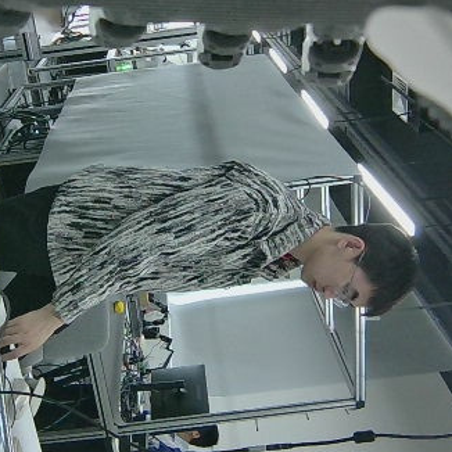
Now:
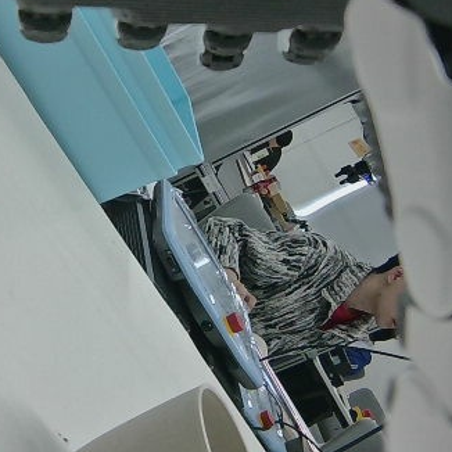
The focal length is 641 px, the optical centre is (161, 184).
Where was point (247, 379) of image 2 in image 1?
out of view
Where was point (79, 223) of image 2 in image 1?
out of view
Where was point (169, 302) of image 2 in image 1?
out of view
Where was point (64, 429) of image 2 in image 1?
out of view
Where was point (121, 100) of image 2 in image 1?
out of view
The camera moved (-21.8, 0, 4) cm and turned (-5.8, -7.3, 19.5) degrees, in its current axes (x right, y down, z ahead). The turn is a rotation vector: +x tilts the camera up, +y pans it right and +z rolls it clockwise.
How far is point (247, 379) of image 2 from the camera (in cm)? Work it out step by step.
Same point in image 1: out of view, so can't triangulate
Estimated depth ≈ 92.9 cm
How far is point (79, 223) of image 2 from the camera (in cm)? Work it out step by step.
Same point in image 1: out of view, so can't triangulate
Estimated depth ≈ 59.5 cm
